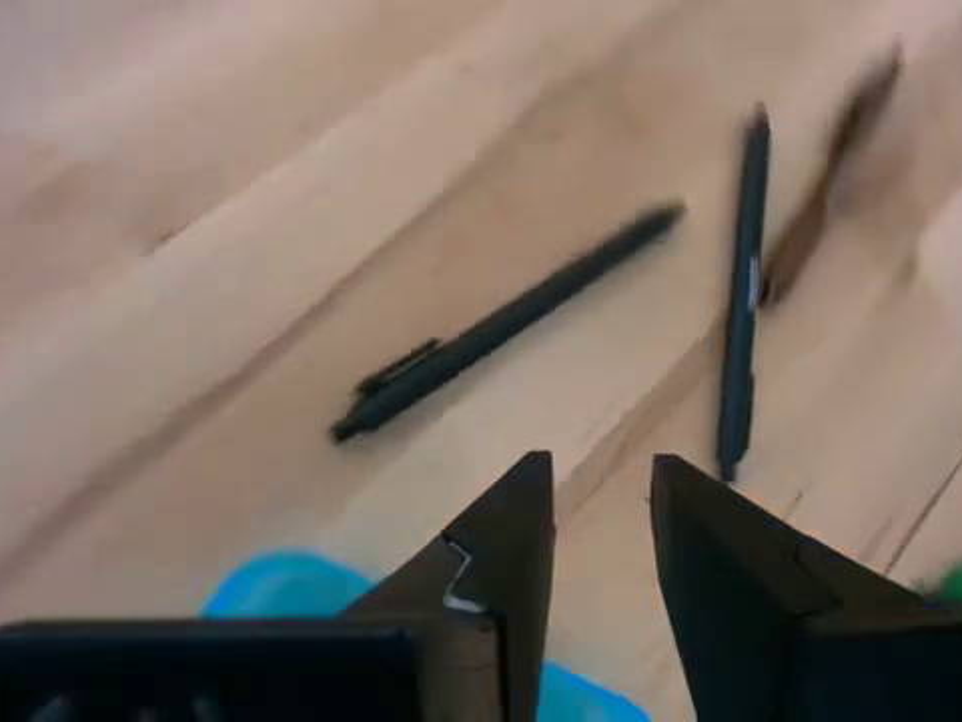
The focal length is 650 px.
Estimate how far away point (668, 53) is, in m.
0.260
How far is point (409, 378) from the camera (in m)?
0.207
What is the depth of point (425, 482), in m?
0.210
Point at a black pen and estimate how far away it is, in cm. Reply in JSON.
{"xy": [415, 374], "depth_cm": 20.8}
